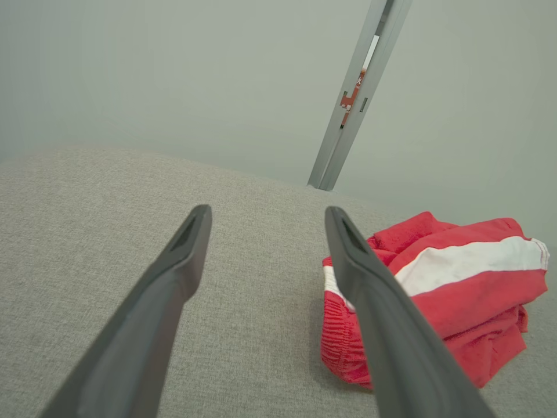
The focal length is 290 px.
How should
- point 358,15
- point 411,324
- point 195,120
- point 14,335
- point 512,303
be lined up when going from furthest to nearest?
point 195,120 > point 358,15 > point 512,303 > point 14,335 > point 411,324

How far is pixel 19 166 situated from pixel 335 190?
69.6 centimetres

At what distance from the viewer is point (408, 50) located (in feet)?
2.09

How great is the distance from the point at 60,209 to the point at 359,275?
1.039ft

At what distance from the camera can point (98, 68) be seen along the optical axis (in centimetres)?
63.4

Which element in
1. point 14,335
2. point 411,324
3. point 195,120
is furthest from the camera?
point 195,120

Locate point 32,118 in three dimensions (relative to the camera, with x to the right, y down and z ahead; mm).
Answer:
(-661, -243, 689)

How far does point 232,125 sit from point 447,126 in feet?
1.78

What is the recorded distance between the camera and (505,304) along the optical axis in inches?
9.64

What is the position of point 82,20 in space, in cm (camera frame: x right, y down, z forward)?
(-44.2, -43.0, 58.0)

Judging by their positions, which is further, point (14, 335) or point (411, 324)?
point (14, 335)

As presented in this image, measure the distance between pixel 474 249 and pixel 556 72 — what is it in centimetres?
72.2

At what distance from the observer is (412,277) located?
237 millimetres

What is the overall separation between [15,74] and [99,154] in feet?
1.73

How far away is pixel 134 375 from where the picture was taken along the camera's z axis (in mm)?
54

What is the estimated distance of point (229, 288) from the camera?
0.810 feet

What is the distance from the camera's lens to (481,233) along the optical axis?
30.8 centimetres

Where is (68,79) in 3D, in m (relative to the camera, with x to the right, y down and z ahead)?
(-0.520, -0.323, 0.644)

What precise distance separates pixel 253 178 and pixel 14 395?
368mm

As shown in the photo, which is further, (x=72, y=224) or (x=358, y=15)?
(x=358, y=15)

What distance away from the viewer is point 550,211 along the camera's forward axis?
87.0cm

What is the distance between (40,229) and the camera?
0.25 m

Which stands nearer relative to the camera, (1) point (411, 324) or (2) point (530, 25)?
(1) point (411, 324)
